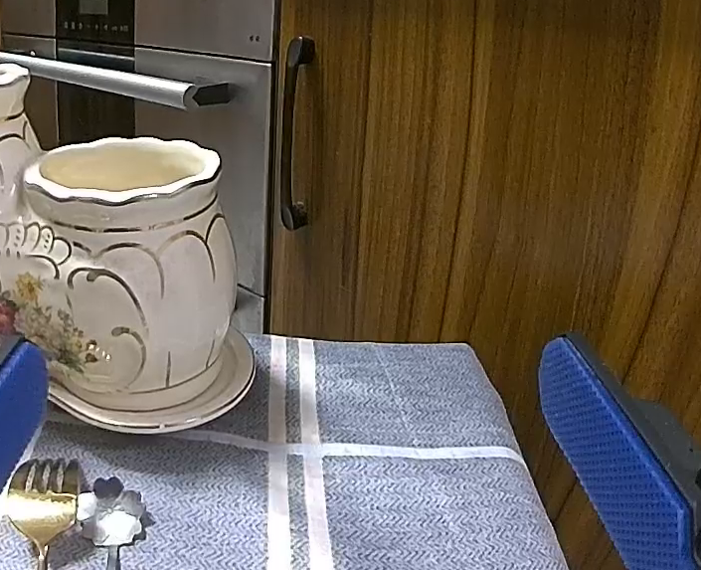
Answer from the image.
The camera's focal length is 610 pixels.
From the viewpoint of this photo, the spot at pixel (x=266, y=316) is 56.7cm away.
The distance from the camera to the spot at pixel (x=526, y=338) is 40.8cm.
The Euclidean distance from the spot at pixel (x=526, y=338) to the spot at pixel (x=599, y=240) measures 8.8cm.
Of the spot at pixel (x=640, y=52) and the spot at pixel (x=441, y=164), nearest the camera position is the spot at pixel (x=640, y=52).
Between the spot at pixel (x=599, y=240) and the spot at pixel (x=65, y=379), the one that comes first in depth is the spot at pixel (x=65, y=379).
The camera sees the spot at pixel (x=87, y=451) at a depth of 24.8cm.
Between the spot at pixel (x=65, y=379) and the spot at pixel (x=640, y=52), the distance is 33.7cm.
